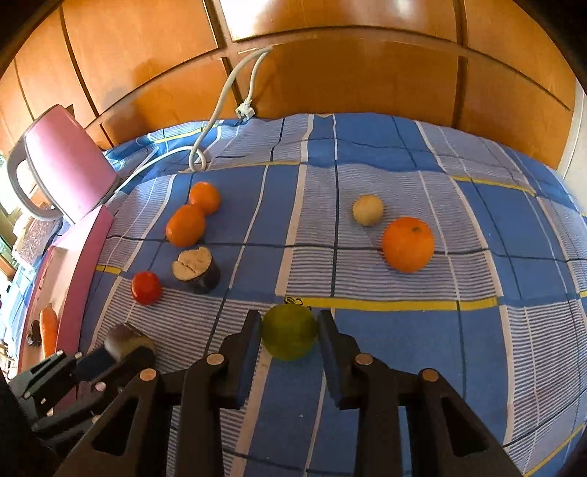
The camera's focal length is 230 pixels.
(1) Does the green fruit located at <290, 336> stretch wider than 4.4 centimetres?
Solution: no
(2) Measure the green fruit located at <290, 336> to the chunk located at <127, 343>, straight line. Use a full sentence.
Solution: The green fruit located at <290, 336> and the chunk located at <127, 343> sit about 10.8 centimetres from each other.
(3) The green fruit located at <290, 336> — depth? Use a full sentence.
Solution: The green fruit located at <290, 336> lies at roughly 11.5 centimetres from the camera.
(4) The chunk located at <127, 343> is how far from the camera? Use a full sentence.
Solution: The chunk located at <127, 343> has a depth from the camera of 11.2 centimetres.
